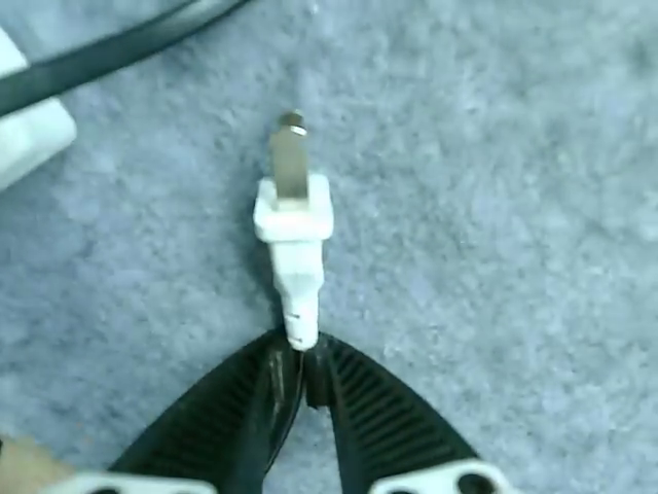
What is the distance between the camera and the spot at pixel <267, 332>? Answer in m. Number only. 0.112
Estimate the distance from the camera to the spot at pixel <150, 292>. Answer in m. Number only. 0.107
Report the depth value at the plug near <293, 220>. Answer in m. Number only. 0.086
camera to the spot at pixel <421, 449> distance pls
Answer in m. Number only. 0.084
